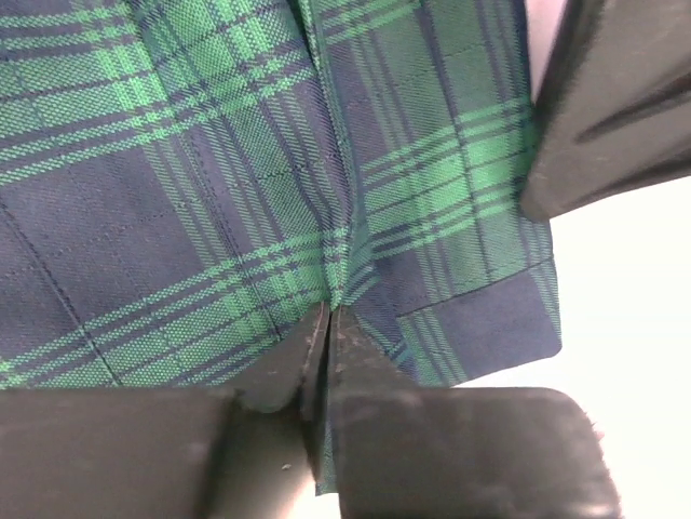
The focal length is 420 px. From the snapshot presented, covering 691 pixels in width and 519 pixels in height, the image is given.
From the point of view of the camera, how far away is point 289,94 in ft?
0.42

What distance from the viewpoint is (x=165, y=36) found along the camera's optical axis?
124mm

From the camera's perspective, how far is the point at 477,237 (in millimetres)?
170

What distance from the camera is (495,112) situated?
0.508ft

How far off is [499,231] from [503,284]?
0.03 metres

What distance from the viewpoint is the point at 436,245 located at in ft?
0.56

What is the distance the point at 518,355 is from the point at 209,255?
14.5 cm

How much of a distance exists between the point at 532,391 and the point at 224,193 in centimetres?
12.2

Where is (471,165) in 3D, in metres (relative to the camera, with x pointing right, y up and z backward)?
(0.046, 0.038, -0.159)

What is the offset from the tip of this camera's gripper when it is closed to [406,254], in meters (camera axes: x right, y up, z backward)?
(0.029, 0.021, -0.022)

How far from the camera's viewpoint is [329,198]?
5.64 inches

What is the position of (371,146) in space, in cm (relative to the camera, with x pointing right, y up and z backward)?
(0.8, 4.2, -15.0)

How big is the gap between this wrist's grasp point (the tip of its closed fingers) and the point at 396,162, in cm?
5.9

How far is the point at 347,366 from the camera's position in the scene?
0.09 meters

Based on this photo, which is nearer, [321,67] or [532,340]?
[321,67]

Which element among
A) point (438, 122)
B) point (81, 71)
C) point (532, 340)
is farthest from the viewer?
point (532, 340)

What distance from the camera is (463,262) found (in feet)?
0.58

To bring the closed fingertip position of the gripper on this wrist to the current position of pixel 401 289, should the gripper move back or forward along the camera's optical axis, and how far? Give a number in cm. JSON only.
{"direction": "forward", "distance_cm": 2.9}

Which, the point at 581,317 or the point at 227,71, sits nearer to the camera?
the point at 227,71

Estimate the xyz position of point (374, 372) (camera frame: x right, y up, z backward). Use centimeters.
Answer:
(0.5, -2.2, -8.6)

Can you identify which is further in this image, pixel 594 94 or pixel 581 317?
pixel 581 317

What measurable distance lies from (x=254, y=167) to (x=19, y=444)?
11.3 cm

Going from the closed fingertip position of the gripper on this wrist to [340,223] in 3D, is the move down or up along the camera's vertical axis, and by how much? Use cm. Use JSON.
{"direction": "up", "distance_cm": 3.1}

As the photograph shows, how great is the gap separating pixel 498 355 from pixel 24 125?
197mm

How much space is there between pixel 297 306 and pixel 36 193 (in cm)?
8.8

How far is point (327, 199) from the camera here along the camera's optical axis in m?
0.14

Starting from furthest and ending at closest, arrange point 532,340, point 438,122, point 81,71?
point 532,340 → point 438,122 → point 81,71
